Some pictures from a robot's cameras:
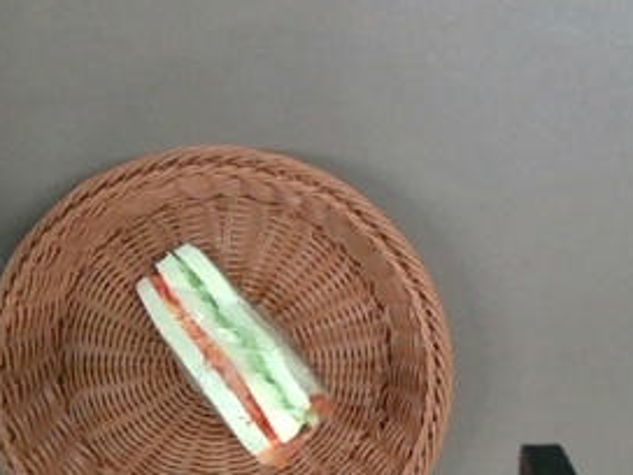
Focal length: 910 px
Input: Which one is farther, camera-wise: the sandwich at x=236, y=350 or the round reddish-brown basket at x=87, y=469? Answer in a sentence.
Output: That would be the round reddish-brown basket.
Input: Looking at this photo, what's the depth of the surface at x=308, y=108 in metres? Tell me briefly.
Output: About 0.600 metres.
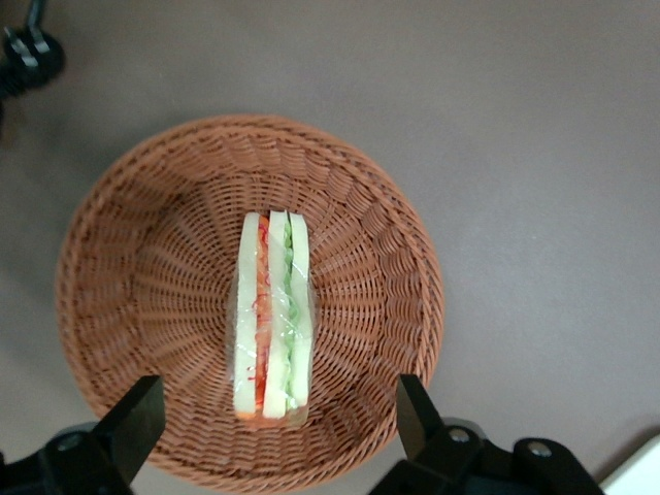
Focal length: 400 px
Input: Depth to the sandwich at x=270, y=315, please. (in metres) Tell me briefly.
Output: 0.263 metres.
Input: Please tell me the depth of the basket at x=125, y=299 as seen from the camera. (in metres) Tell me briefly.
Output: Looks like 0.339 metres.
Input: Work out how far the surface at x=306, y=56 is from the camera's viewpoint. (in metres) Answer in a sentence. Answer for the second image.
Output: That's 0.327 metres.
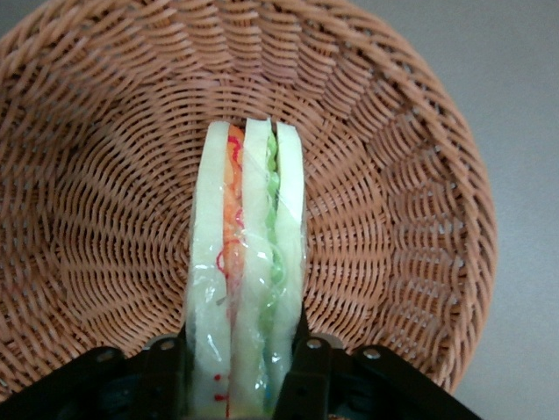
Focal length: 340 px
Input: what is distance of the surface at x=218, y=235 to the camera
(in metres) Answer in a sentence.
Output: It's about 0.140 metres away.
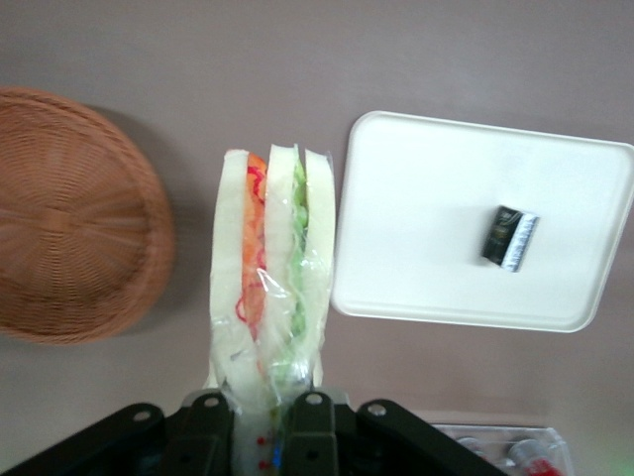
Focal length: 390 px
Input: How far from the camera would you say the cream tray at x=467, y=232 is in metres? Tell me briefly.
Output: Around 0.510 metres.
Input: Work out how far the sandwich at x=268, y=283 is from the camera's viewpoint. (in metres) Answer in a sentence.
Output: I'd estimate 0.120 metres.
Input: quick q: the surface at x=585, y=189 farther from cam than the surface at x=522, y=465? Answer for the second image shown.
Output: Yes.
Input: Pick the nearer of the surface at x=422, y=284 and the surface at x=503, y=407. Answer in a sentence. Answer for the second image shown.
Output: The surface at x=422, y=284 is in front.
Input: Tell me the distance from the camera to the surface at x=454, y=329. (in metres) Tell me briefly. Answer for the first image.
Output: Depth: 0.629 metres.
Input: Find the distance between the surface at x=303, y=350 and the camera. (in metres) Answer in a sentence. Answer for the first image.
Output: I'd say 0.612 metres.
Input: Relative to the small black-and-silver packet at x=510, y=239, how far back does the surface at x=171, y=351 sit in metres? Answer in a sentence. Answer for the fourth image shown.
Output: The surface at x=171, y=351 sits 0.073 metres further back.
